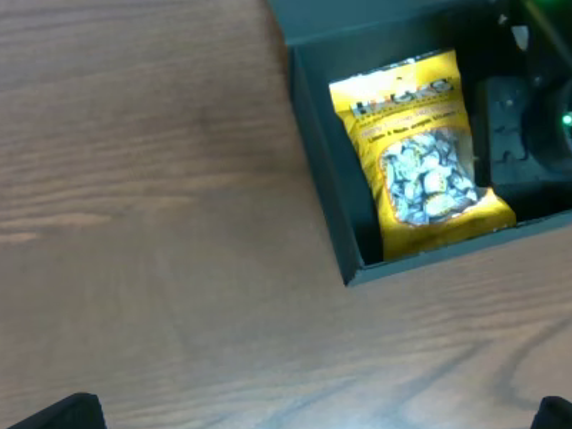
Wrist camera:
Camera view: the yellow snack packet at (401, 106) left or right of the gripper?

right

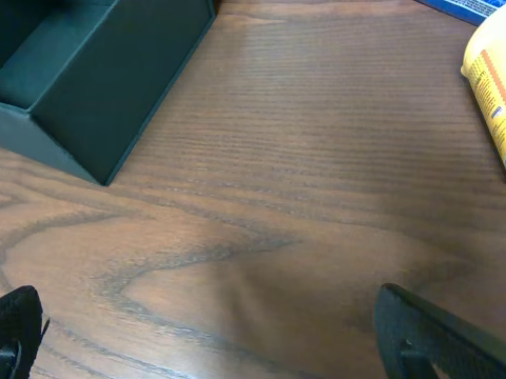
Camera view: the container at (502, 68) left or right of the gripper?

right

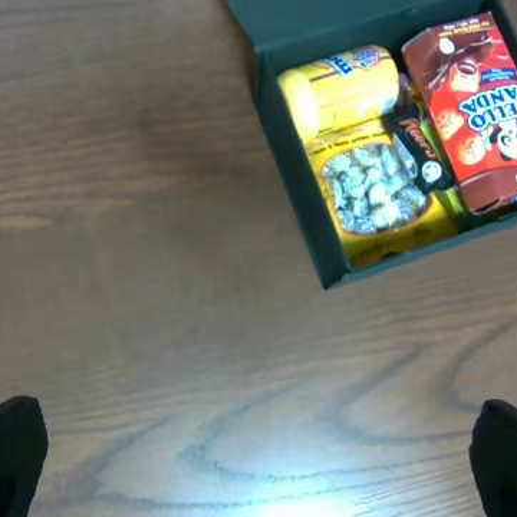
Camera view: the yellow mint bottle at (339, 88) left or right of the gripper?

right

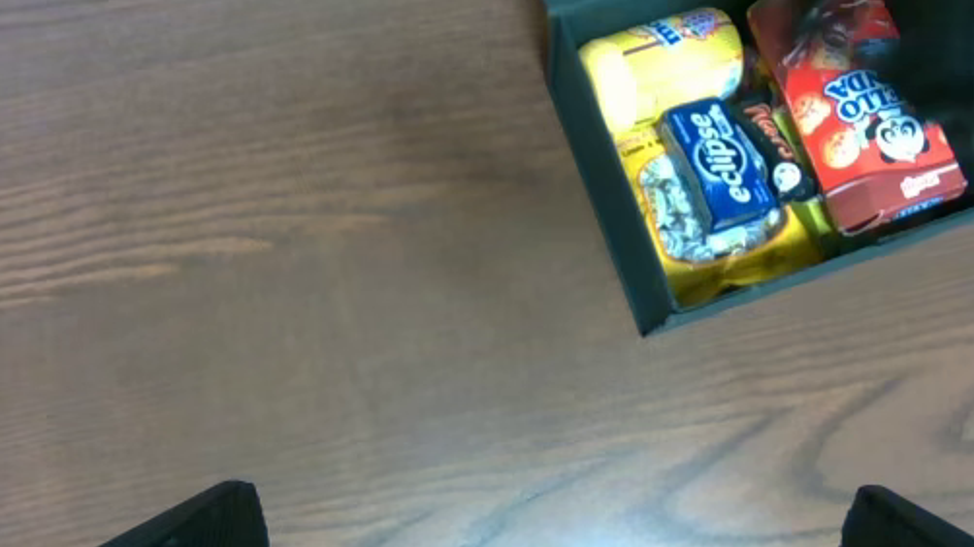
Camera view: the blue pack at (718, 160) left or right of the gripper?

right

